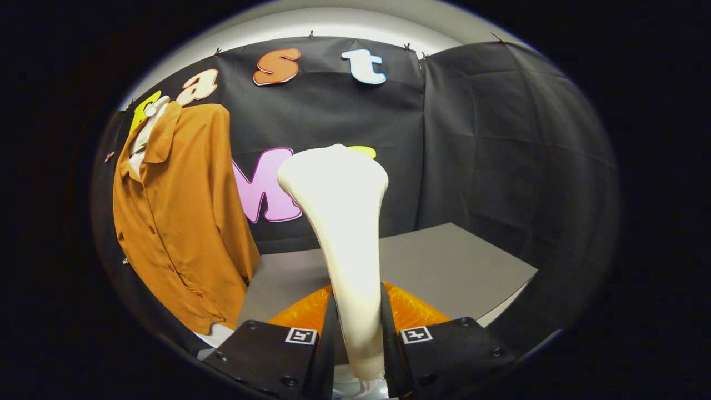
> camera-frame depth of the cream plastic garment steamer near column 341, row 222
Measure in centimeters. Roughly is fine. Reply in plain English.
From the lens, the cream plastic garment steamer near column 341, row 222 is about 12 centimetres away.
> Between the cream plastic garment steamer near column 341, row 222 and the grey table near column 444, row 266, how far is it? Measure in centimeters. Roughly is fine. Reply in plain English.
As the crow flies, the grey table near column 444, row 266 to the cream plastic garment steamer near column 341, row 222 is 27 centimetres.
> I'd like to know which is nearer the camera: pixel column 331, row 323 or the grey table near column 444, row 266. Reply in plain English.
Of the grey table near column 444, row 266 and pixel column 331, row 323, the one nearer the lens is pixel column 331, row 323.
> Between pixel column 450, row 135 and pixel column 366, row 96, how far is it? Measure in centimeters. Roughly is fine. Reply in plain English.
The distance separating pixel column 366, row 96 and pixel column 450, row 135 is roughly 43 centimetres.
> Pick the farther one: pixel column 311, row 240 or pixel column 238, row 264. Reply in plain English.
Between pixel column 311, row 240 and pixel column 238, row 264, the object deeper in the scene is pixel column 311, row 240.
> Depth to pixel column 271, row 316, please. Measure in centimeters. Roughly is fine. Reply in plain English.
The depth at pixel column 271, row 316 is 20 centimetres.
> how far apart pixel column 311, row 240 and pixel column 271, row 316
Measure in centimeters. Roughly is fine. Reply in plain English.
Measured in 3D, the distance from pixel column 311, row 240 to pixel column 271, row 316 is 57 centimetres.
